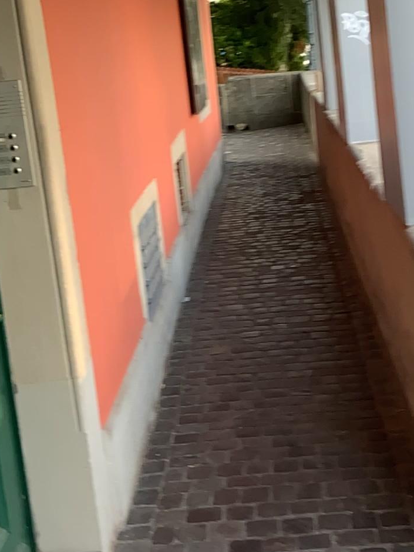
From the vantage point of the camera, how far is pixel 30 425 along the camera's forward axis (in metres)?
2.61

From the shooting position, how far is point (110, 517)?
2.91 m

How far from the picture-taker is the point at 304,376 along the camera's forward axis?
391 centimetres

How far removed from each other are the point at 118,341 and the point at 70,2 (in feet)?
4.09

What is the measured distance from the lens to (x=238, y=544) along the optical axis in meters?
2.73

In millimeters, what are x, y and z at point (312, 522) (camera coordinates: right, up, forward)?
(313, -723, 2813)

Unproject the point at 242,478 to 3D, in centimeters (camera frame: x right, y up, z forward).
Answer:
(12, -66, 311)

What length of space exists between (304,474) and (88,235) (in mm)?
1042

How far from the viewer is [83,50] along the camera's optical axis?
3031 mm

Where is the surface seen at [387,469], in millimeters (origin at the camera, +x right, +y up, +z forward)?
(593, -632, 3109)

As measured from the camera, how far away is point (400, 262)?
3.28 meters

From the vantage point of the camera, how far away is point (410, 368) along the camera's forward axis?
3.40 m

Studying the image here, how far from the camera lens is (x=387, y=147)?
3213 mm

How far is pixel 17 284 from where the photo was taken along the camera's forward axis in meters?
2.52
